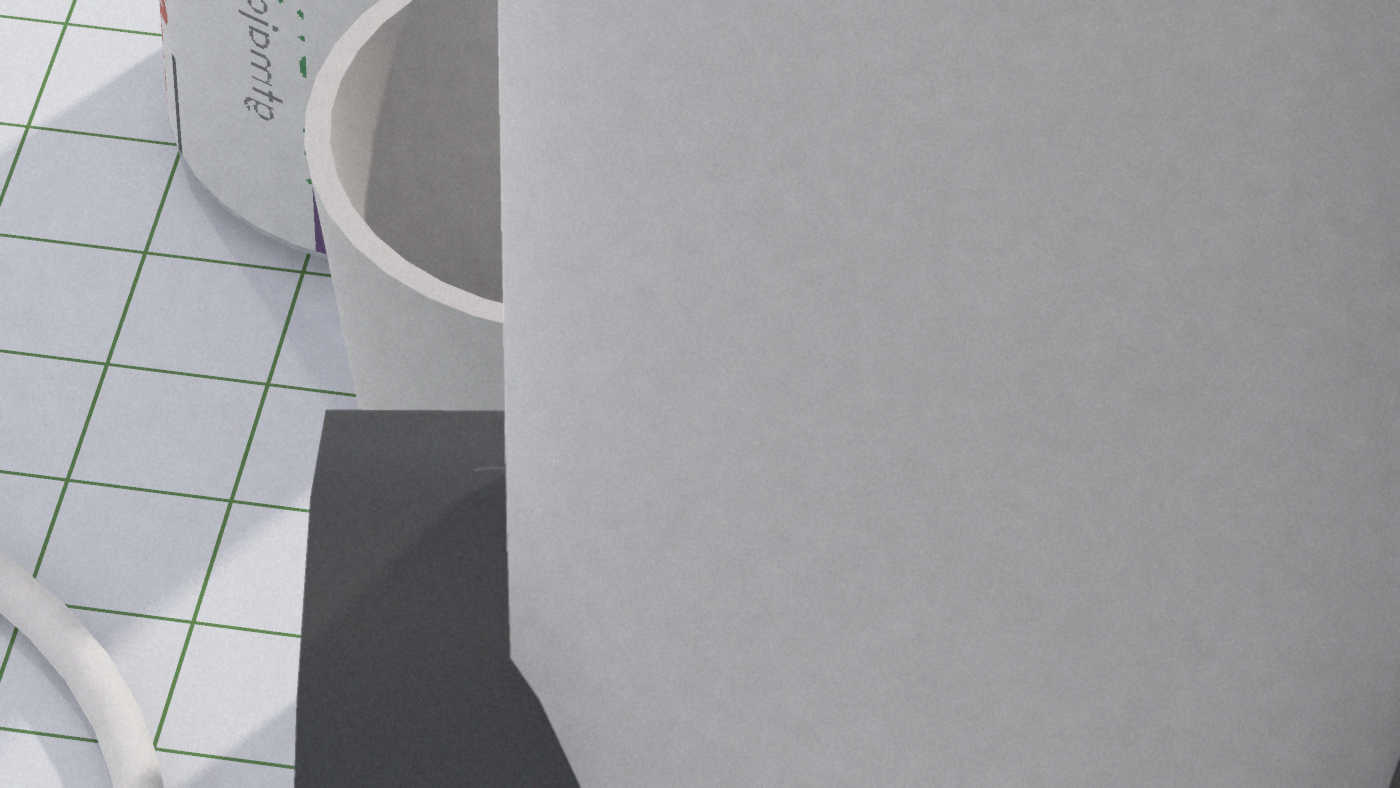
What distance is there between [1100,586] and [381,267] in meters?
0.215

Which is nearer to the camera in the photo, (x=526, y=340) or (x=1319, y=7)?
(x=1319, y=7)

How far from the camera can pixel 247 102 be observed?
79.3cm

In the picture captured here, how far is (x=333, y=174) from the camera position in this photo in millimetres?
687

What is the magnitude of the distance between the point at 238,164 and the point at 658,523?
0.328 m

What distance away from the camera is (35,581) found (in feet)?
2.497

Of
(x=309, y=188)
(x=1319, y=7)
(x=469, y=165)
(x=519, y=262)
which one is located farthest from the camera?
(x=309, y=188)

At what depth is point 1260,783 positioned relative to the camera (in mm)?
496

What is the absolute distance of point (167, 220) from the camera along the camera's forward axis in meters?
0.817

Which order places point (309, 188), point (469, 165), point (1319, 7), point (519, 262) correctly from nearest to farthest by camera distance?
point (1319, 7) → point (519, 262) → point (469, 165) → point (309, 188)

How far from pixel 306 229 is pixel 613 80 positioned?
0.349m

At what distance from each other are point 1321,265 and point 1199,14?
31 millimetres

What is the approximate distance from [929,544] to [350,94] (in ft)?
0.797

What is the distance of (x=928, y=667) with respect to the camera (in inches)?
18.89

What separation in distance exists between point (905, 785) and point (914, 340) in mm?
47

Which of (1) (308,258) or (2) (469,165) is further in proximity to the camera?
(1) (308,258)

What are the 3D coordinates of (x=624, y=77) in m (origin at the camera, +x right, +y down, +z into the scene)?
(-0.006, -0.024, 0.457)

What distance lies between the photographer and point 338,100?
0.698m

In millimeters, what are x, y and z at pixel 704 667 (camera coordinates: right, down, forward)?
(0, 22, 490)

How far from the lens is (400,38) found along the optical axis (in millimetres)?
710

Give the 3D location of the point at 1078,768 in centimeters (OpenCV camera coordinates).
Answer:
(3.1, 3.1, 48.7)

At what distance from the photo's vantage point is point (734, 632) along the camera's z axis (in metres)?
0.485
